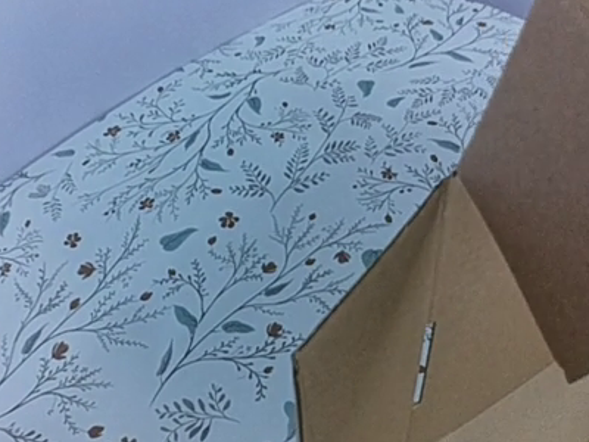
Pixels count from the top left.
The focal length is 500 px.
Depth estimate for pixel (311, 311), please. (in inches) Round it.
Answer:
Pixel (311, 311) sits about 14 in away.
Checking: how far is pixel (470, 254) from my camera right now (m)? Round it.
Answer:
That's 0.15 m.
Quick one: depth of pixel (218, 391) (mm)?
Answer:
Approximately 317 mm.
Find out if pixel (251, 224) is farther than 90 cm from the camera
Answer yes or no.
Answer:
no
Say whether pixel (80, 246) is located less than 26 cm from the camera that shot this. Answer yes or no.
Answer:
no
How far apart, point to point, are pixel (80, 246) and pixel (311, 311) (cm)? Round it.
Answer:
It comes to 21 cm.
